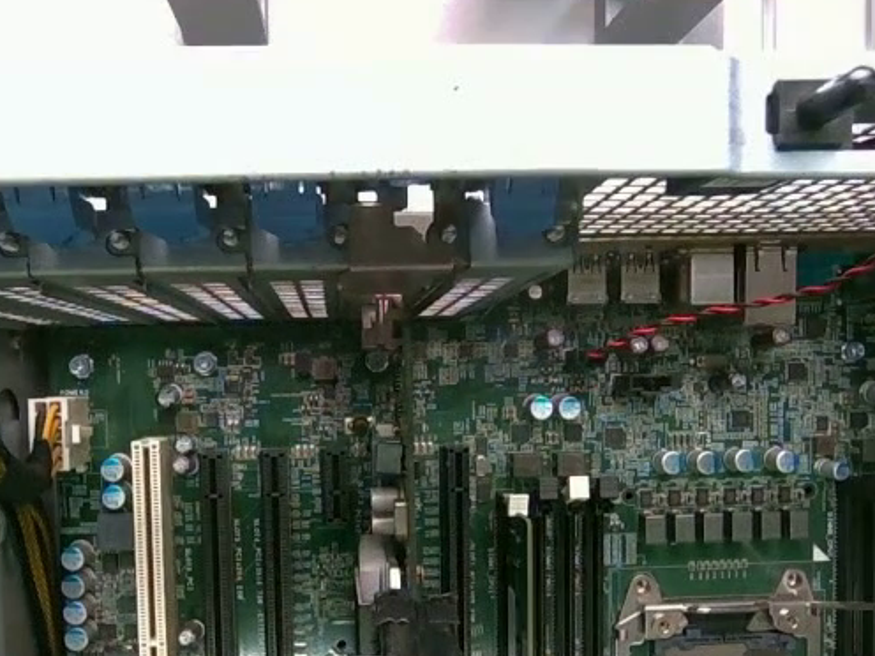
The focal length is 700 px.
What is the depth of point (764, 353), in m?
0.245
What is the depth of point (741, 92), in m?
0.091
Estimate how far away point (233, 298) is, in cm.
17.2
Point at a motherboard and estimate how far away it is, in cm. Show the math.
Pixel: (621, 512)
Edges: (59, 491), (838, 516)
Size in pixels = √((838 − 59)² + (516 − 491)²) = 779 px
True size ≈ 27.6 cm
Depth = focal length × true size ÷ size in pixels = 700 × 27.6 ÷ 779 = 24.8 cm
